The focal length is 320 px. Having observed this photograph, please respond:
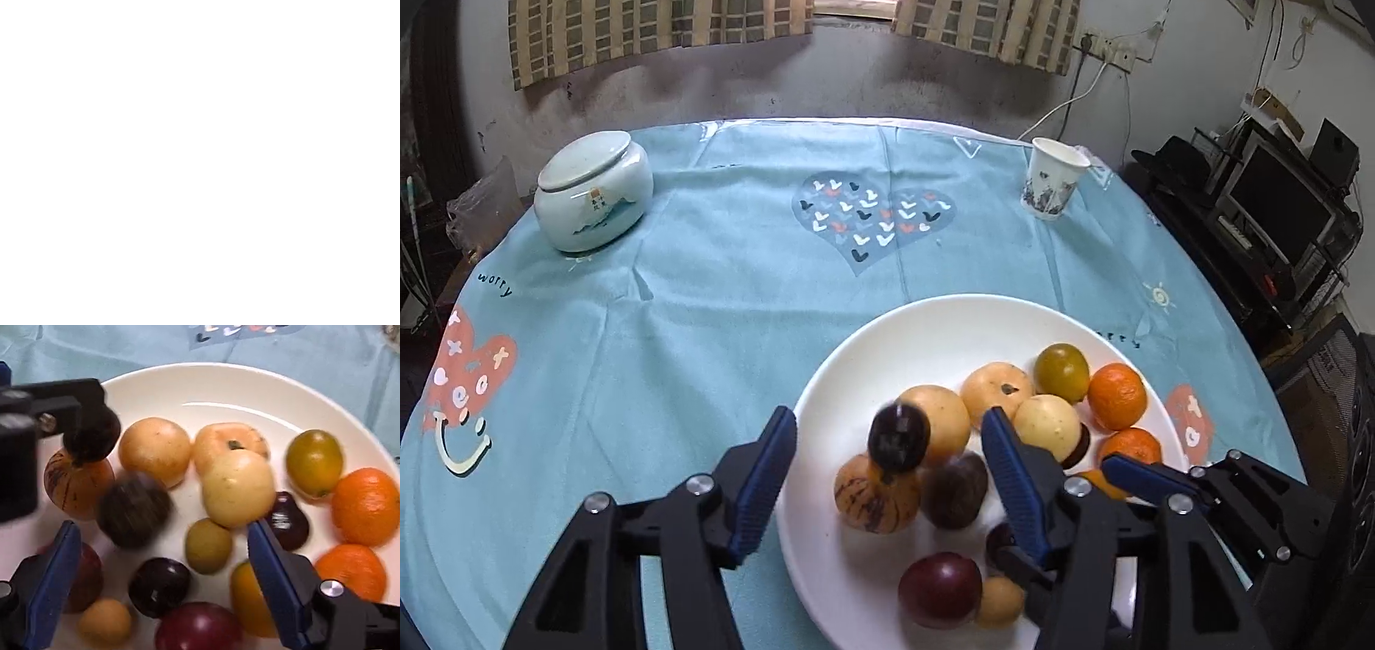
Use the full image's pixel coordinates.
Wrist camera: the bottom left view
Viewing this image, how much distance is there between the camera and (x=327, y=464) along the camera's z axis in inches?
6.89

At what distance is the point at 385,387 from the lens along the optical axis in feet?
0.870

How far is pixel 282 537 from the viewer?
0.536 feet

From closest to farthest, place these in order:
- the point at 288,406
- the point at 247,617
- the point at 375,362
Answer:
the point at 247,617
the point at 288,406
the point at 375,362

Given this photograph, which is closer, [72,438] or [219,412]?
[72,438]

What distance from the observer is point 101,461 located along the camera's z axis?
17.4 cm

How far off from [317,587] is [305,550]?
104 millimetres

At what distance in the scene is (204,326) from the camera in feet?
1.030

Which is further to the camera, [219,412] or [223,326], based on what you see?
[223,326]

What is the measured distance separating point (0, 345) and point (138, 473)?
0.929 ft

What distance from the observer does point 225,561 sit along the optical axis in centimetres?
16.5

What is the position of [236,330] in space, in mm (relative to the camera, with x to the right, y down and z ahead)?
(42, -165, 311)

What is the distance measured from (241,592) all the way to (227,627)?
0.059 feet

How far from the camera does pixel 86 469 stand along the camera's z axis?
16.7cm

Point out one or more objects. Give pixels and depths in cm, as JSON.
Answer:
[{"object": "dark plum", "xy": [160, 585], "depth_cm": 14.8}]

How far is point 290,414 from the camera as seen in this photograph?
0.709 feet

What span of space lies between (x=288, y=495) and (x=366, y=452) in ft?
0.223

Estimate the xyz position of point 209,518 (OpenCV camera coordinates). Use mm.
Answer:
(5, 16, 166)
